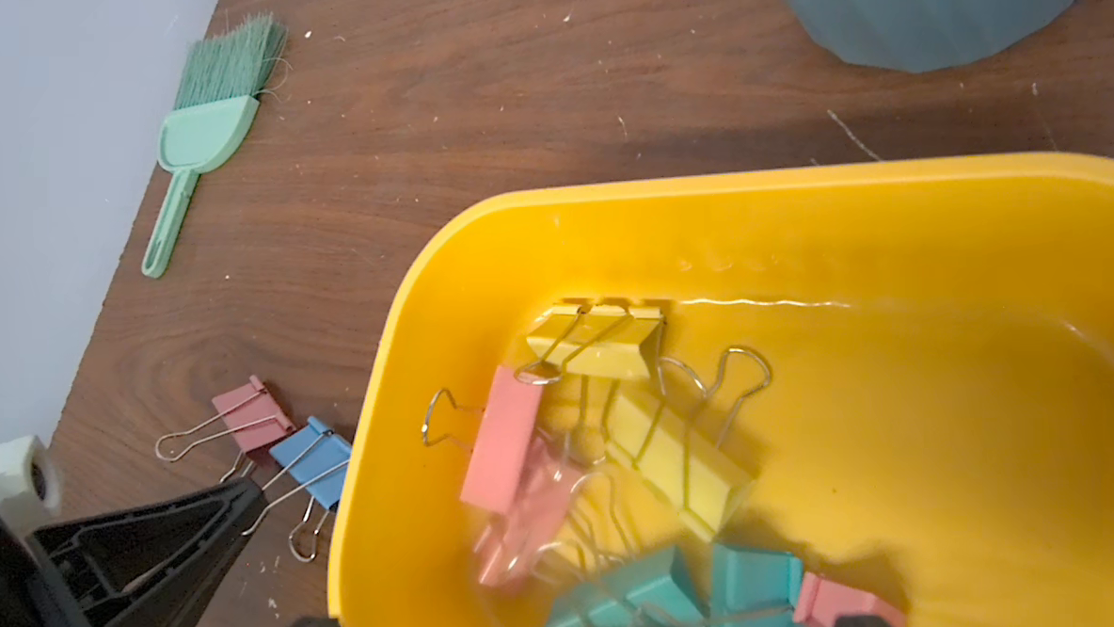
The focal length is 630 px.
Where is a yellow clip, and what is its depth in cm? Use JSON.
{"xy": [609, 339], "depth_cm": 24.6}
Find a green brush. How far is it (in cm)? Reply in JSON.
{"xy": [232, 60], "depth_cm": 53.0}
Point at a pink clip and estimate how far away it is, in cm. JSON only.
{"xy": [508, 421], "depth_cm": 25.4}
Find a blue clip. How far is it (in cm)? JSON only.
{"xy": [759, 578], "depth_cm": 19.8}
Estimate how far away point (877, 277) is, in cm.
20.3
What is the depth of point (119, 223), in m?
0.54
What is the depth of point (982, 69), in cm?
22.9
